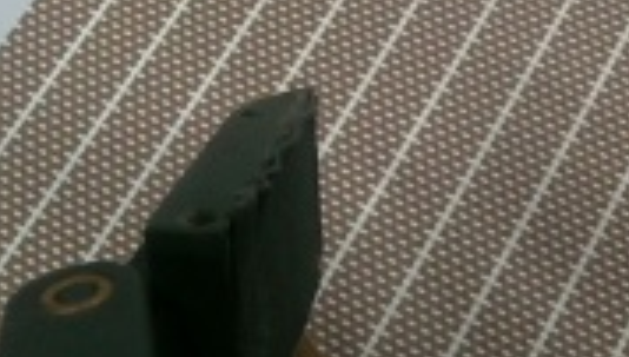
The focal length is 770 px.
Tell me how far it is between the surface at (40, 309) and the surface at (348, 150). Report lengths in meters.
about 0.080 m
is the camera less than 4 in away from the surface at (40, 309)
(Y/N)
Y
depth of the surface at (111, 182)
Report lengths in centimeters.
about 14.8 cm
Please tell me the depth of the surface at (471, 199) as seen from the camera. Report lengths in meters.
about 0.138 m
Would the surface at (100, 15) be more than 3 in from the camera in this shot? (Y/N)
Y
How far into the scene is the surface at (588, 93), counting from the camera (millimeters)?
about 138 mm
